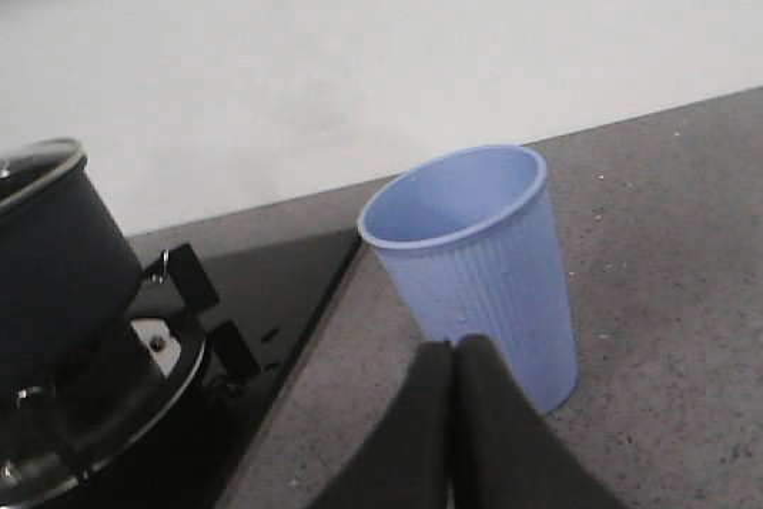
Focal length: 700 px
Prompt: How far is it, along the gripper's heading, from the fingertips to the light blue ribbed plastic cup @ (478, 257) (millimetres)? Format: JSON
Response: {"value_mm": 138}

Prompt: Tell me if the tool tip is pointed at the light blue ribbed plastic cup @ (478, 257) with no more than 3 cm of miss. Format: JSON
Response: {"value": false}

